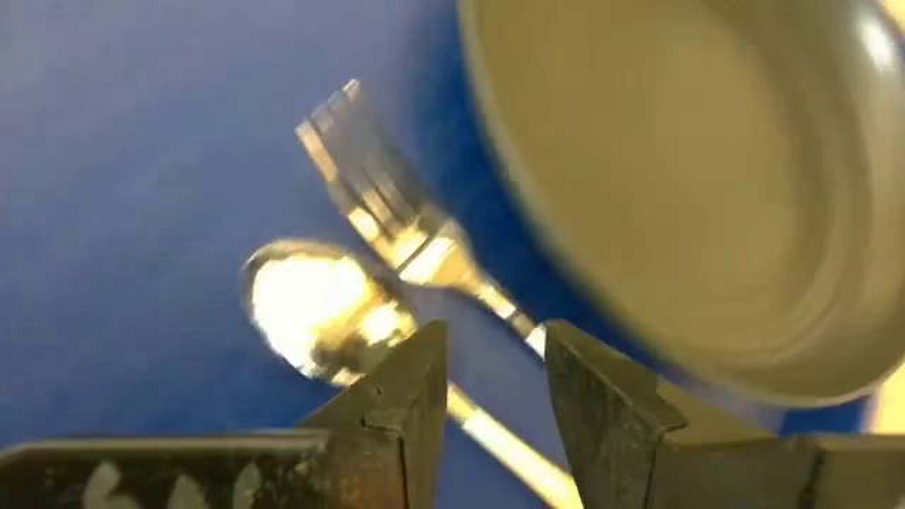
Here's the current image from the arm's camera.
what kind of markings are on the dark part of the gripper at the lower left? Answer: a row of pale, rounded shapes
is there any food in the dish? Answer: no, the dish is empty.
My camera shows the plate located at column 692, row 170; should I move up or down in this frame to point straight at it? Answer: Up
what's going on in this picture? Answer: a gripper's jaws are over a shiny spoon and fork lying on a blue surface, next to a greyish-beige dish.
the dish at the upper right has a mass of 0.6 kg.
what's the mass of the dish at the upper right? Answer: 0.6 kg
